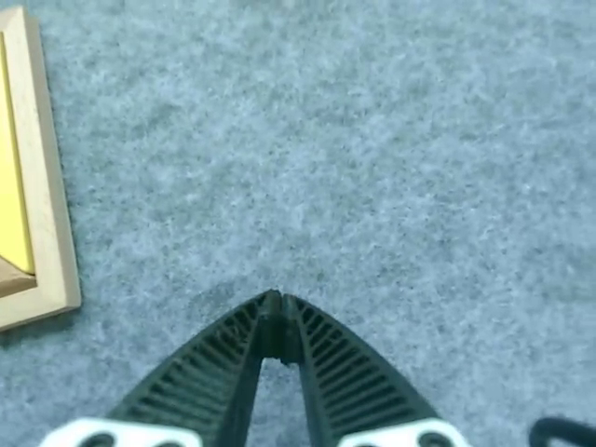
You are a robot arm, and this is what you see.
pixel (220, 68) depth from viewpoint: 6.2 inches
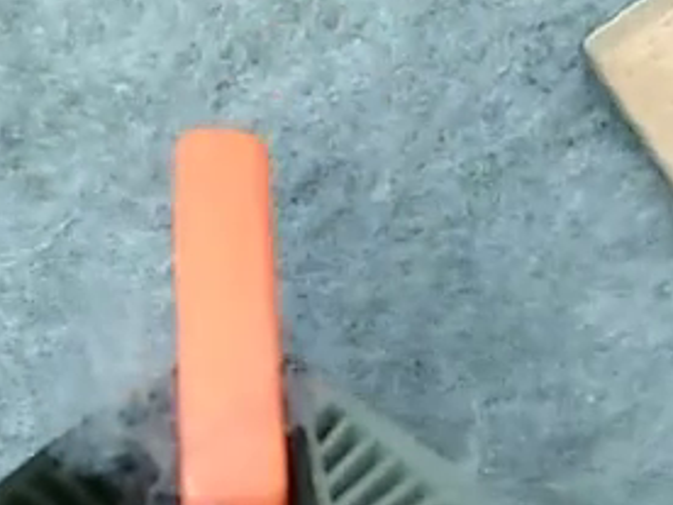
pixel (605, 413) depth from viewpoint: 7.1 inches
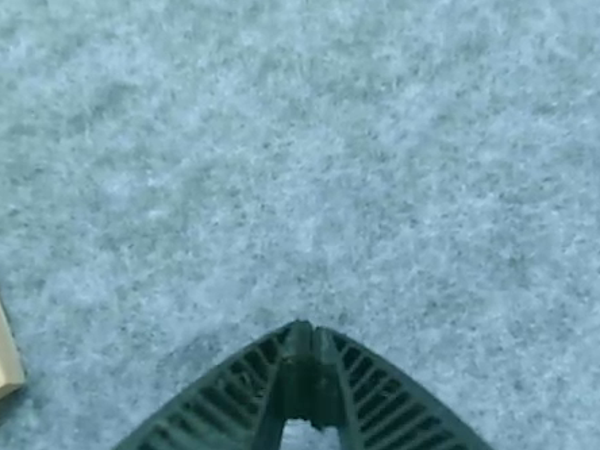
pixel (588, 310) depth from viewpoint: 5.1 inches
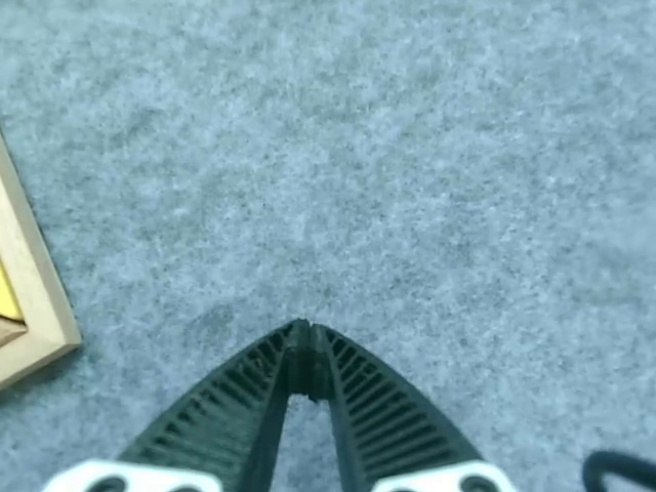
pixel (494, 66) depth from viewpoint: 5.6 inches
